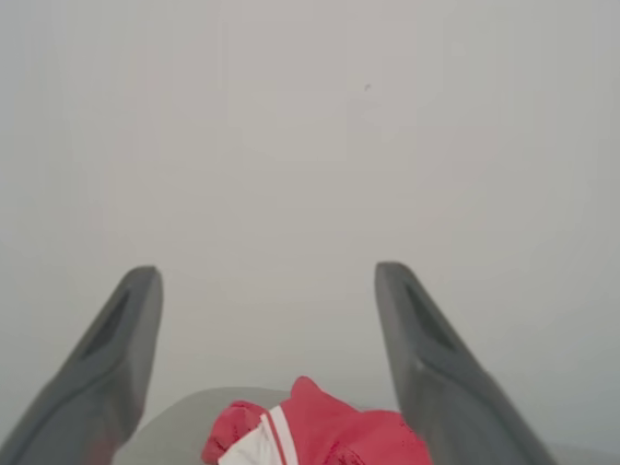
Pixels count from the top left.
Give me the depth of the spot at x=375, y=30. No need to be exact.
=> Close to 57 centimeters.
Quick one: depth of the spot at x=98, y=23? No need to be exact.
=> Close to 58 centimeters.
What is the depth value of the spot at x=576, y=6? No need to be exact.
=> Looks like 54 centimeters.
